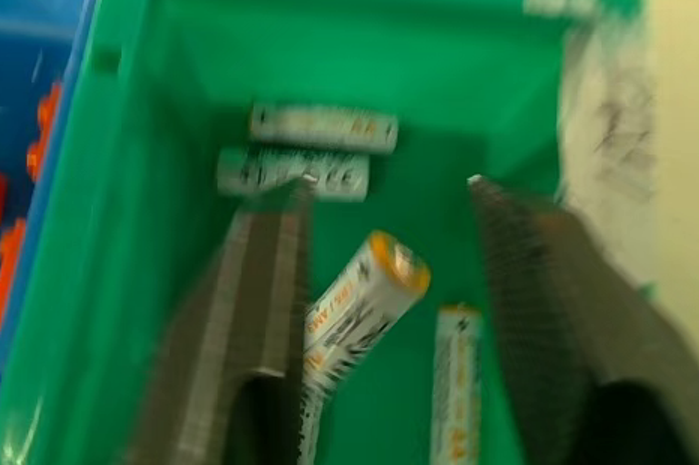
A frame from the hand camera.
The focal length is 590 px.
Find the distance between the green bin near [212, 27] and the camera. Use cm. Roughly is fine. 16 centimetres
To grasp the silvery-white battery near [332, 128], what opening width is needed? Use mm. 13 millimetres
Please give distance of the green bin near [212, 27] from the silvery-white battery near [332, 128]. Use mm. 60 millimetres
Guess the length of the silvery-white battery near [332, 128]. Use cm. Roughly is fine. 5 centimetres
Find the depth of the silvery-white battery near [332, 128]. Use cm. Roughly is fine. 20 centimetres
